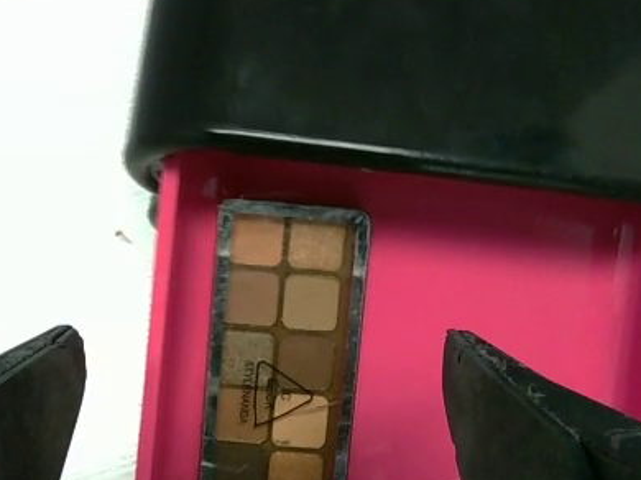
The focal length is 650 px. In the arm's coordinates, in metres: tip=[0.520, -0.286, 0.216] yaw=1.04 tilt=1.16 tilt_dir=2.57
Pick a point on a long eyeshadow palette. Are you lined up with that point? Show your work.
Long eyeshadow palette: at (283, 380)
Where the gripper would land if lowered straight down: (247, 379)
Error right in the image ≈ 0.013 m
Error up in the image ≈ 0.000 m
Image right, in the arm's axes = (cos(yaw), sin(yaw)) = (cos(1.04), sin(1.04)) = (0.506, 0.862)
Image up, in the arm's axes = (-sin(yaw), cos(yaw)) = (-0.862, 0.506)
Move = error right * image right + error up * image up = 0.013 * (0.506, 0.862) + 0.000 * (-0.862, 0.506) = (0.007, 0.011) m
Target = tip + move = (0.520, -0.286) + (0.007, 0.011) = (0.527, -0.275) m
Distance to move = sqrt(0.007^2 + 0.011^2) = 0.013 m
Lined up (within 0.02 m)? 0.013 < 0.02, so yes
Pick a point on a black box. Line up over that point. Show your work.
Black box: at (428, 18)
Where the gripper would land if lowered straight down: (247, 379)
Error right in the image ≈ 0.048 m
Error up in the image ≈ 0.096 m
Image right, in the arm's axes = (cos(yaw), sin(yaw)) = (cos(1.04), sin(1.04)) = (0.506, 0.862)
Image up, in the arm's axes = (-sin(yaw), cos(yaw)) = (-0.862, 0.506)
Move = error right * image right + error up * image up = 0.048 * (0.506, 0.862) + 0.096 * (-0.862, 0.506) = (-0.058, 0.090) m
Target = tip + move = (0.520, -0.286) + (-0.058, 0.090) = (0.462, -0.196) m
Distance to move = sqrt((-0.058)^2 + 0.090^2) = 0.107 m
Lined up to begin with (within 0.02 m)? 0.107 >= 0.02, so no
